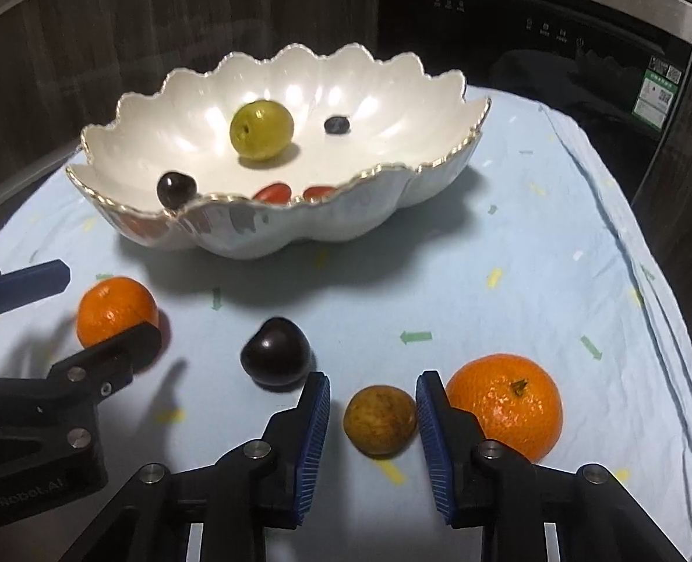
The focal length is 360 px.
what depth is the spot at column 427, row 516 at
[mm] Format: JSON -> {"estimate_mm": 105}
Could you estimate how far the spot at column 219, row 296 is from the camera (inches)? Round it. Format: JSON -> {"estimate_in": 7}
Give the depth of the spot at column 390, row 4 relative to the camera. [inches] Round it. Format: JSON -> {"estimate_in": 21}
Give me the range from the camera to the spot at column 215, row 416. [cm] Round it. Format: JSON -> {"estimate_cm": 13}
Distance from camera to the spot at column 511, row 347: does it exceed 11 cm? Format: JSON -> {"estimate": true}
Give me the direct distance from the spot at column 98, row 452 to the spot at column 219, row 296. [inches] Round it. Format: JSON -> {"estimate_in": 4}
